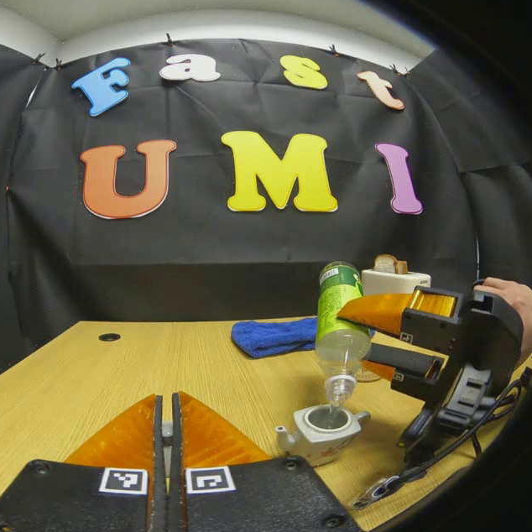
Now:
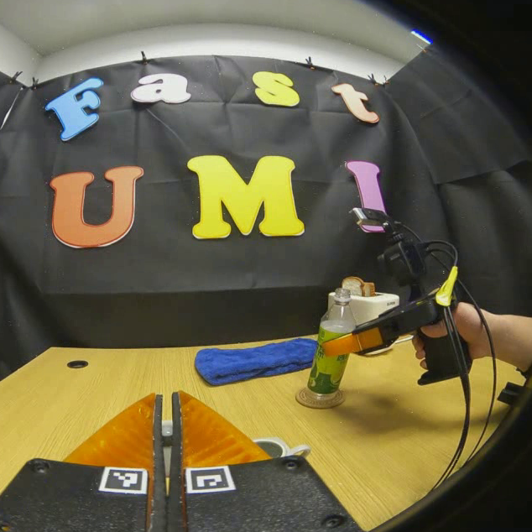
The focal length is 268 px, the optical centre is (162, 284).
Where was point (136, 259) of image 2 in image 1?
[171, 231]
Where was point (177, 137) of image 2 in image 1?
[209, 112]
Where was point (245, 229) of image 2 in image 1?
[280, 203]
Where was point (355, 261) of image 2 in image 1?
[387, 240]
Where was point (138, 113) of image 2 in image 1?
[168, 90]
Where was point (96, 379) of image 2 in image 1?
[131, 352]
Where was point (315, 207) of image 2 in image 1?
[347, 185]
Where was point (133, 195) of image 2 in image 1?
[167, 168]
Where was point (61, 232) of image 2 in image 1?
[93, 203]
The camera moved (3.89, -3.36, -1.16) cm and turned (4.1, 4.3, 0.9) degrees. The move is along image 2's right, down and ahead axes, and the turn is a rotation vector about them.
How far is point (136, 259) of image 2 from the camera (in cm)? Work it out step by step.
In image 1: (171, 231)
Lens distortion: too large to triangulate
Estimated depth ≈ 72.8 cm
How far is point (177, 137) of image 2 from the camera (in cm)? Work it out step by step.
In image 1: (209, 112)
Lens distortion: too large to triangulate
Estimated depth ≈ 71.6 cm
